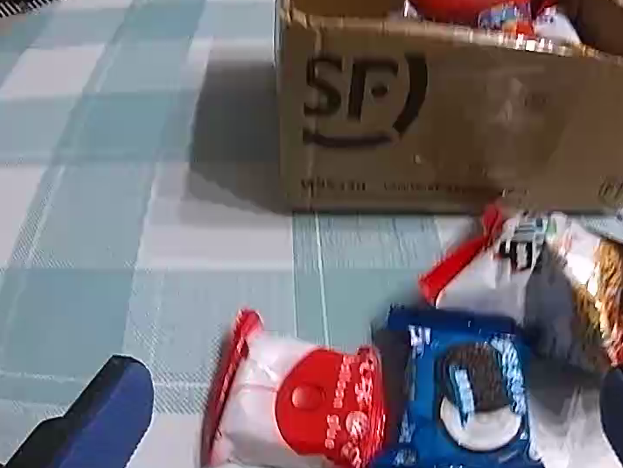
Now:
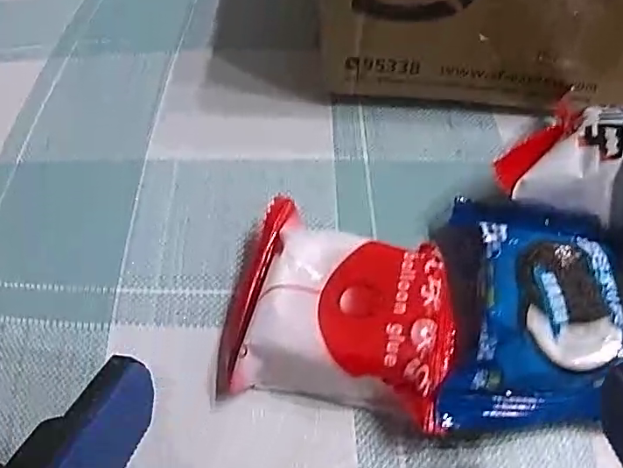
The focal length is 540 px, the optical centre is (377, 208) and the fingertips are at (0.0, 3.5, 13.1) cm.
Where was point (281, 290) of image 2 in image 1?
[247, 389]
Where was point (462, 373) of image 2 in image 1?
[388, 452]
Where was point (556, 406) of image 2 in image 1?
out of view
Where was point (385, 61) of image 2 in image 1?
[335, 182]
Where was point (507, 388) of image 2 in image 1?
[424, 464]
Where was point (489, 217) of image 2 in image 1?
[418, 321]
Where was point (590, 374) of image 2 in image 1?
[493, 453]
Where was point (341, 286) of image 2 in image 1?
[293, 385]
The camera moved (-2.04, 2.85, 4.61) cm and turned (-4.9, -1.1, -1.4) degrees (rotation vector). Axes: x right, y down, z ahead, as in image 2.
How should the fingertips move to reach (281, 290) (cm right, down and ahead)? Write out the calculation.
Match in image 1: (247, 389)
Lens distortion: too large to triangulate
Depth by eye ~ 16.8 cm
Right of the camera = (x - centre x) * depth / focal length = (281 - 377) * 16.8 / 540 = -3.0 cm
Down from the camera = (y - centre y) * depth / focal length = (290 - 208) * 16.8 / 540 = 2.6 cm
Offset = (right, down, depth) - fingertips = (-3.0, 2.6, 16.8) - (0.0, 3.5, 13.1) = (-3.0, -0.9, 3.7) cm
Between the fingers? no
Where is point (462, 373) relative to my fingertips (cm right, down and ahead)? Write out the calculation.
Match in image 1: (388, 452)
Lens distortion: large, but it has little effect on this depth
Corrected for the turn = (388, 452) rotated by (4.9, 1.1, 1.4) degrees = (393, 399)
Shift in x = 393 - 462 = -69 px
Pixels from centre = 393 - 377 = 16 px
Depth = (focal length * move right - pixels from centre * move ahead) / shift = (540 * (-2.04) - 16 * 4.61) / (-69) = (-1101.6 - 73.76) / (-69) = -1175.36 / (-69) = 17.0 cm
Right of the camera ~ 2.8 cm
Down from the camera ~ 5.4 cm
Offset = (right, down, depth) - fingertips = (2.8, 5.4, 17.0) - (0.0, 3.5, 13.1) = (2.8, 1.9, 3.9) cm
Between the fingers? no
